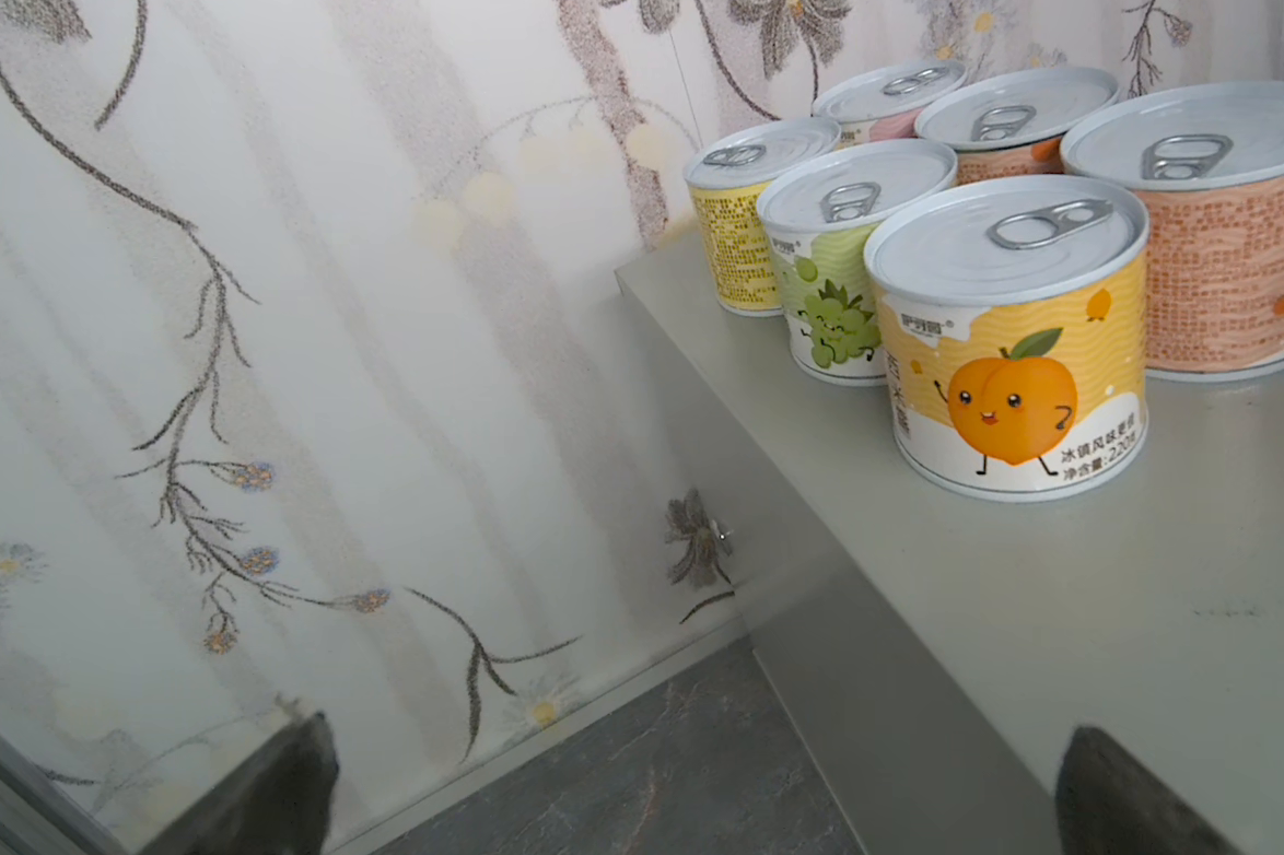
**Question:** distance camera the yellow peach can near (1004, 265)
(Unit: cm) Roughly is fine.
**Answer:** It's about 20 cm away.

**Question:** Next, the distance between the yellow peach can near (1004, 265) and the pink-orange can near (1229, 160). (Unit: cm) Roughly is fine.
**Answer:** ~7 cm

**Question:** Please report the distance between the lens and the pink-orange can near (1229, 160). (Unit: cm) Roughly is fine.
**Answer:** I'd say 21 cm.

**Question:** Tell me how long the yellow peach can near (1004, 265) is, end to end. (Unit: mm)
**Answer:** 96 mm.

